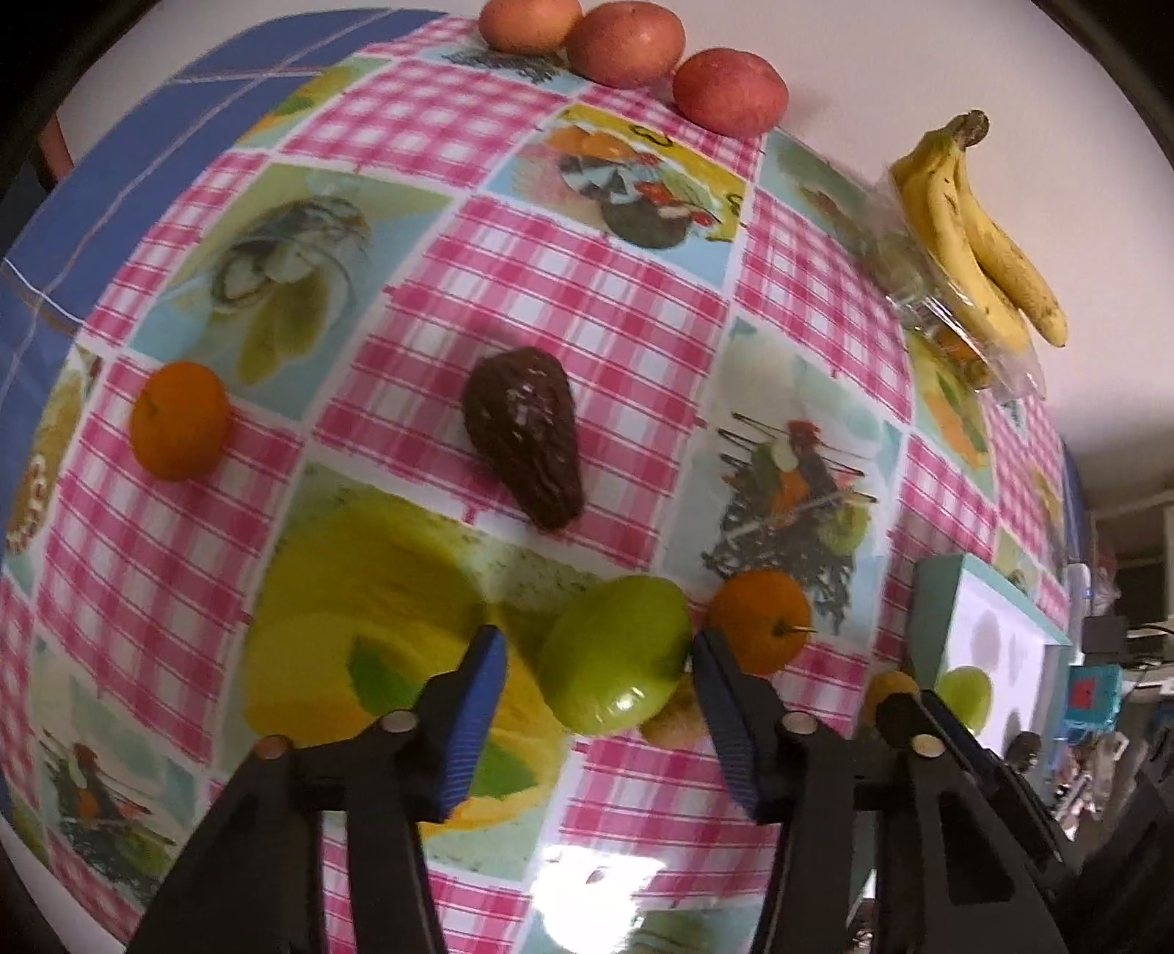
(1) In a left-right mirrored copy of the photo, which side of the orange at (760, 610) is the dark brown fruit at (519, 405) on, right or left?
a: left
b: right
Solution: b
(2) If the photo were cut vertically halfway between the orange at (760, 610) and the dark brown fruit at (519, 405), would the dark brown fruit at (519, 405) be on the right or left piece?
a: right
b: left
Solution: b
